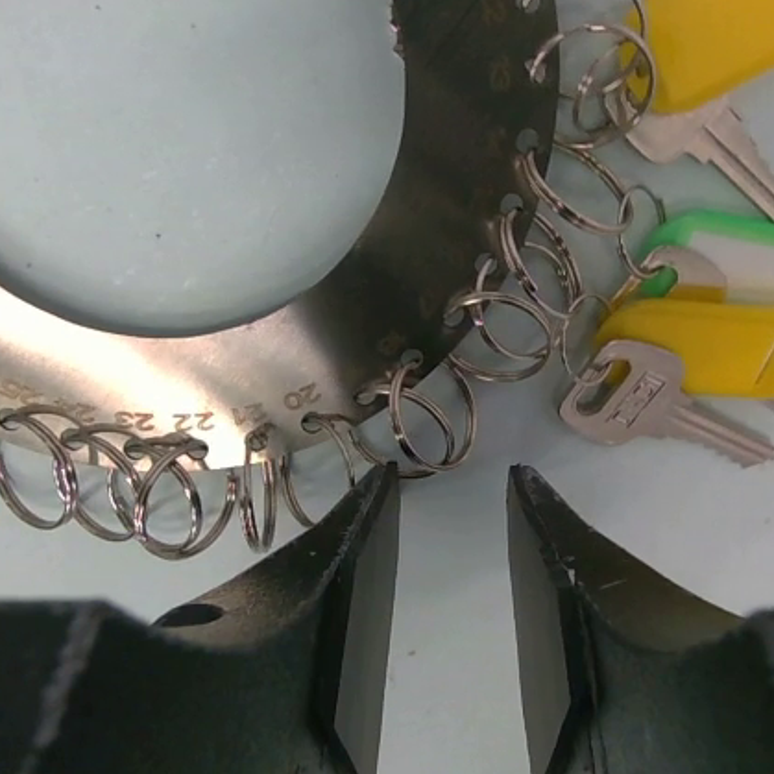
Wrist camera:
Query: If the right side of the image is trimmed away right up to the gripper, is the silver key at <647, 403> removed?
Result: yes
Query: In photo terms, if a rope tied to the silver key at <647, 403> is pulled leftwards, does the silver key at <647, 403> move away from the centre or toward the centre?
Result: toward the centre
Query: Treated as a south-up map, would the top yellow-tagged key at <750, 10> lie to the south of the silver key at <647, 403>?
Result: yes
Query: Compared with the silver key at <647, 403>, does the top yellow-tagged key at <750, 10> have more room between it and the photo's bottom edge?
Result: yes
